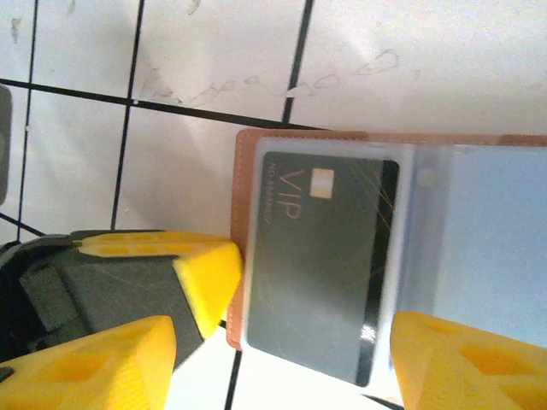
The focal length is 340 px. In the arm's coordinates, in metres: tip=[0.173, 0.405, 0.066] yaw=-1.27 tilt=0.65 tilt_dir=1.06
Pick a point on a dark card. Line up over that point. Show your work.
Dark card: at (326, 207)
Going straight down, the gripper lands at: (329, 297)
Offset right in the picture ~ 0.000 m
Offset up in the picture ~ 0.034 m
Picture right, in the arm's axes = (cos(yaw), sin(yaw)) = (cos(-1.27), sin(-1.27)) = (0.296, -0.955)
Picture up, in the arm's axes = (-sin(yaw), cos(yaw)) = (0.955, 0.296)
Move = offset right * picture right + offset up * picture up = 0.000 * (0.296, -0.955) + 0.034 * (0.955, 0.296) = (0.032, 0.010) m
Target = tip + move = (0.173, 0.405) + (0.032, 0.010) = (0.205, 0.415) m
Distance to move = sqrt(0.032**2 + 0.010**2) = 0.034 m
Lined up before the move (within 0.02 m)? 0.034 >= 0.02, so no
